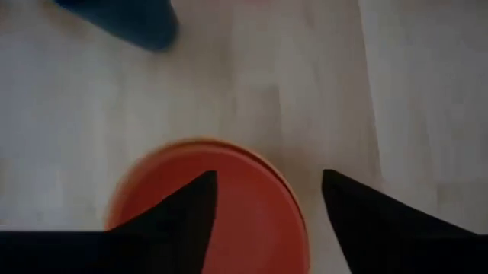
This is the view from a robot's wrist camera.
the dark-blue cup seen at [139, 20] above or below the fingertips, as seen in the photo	above
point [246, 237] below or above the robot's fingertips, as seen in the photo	below
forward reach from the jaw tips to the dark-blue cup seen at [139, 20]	13.2 cm
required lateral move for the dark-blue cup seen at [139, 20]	left
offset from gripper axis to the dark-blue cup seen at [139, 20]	10.0 cm left and 7.9 cm up
